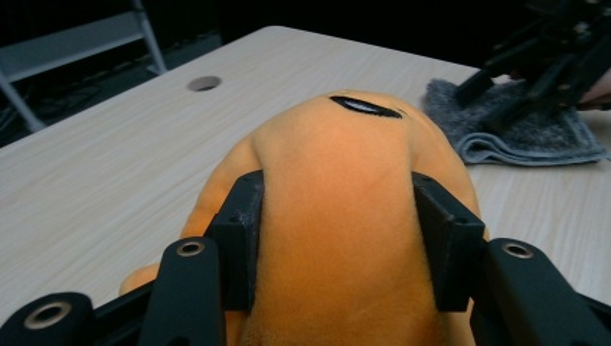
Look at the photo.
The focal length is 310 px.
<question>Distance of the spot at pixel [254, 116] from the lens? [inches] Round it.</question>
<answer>15</answer>
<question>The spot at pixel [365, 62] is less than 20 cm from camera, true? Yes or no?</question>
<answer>No</answer>
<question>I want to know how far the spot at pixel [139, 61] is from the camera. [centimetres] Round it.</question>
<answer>218</answer>
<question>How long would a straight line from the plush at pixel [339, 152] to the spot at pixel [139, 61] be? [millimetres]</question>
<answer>2522</answer>
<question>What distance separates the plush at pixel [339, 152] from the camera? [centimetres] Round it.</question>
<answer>9</answer>
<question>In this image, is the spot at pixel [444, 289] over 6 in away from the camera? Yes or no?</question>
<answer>No</answer>
